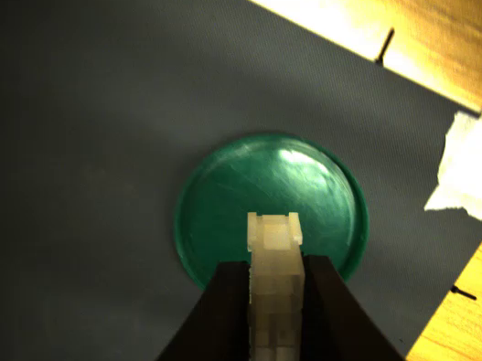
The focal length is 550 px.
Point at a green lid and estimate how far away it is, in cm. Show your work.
Position in the image: (265, 174)
Endpoints: (174, 214), (365, 203)
Size in pixels = sqrt((365 - 174)^2 + (214 - 203)^2) = 191 px
Physical size ≈ 7.5 cm
Distance = focal length * physical size / size in pixels = 550 * 7.5 / 191 = 21.6 cm
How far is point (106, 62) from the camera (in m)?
0.201
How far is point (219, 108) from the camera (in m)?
0.206
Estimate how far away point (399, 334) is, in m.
0.236
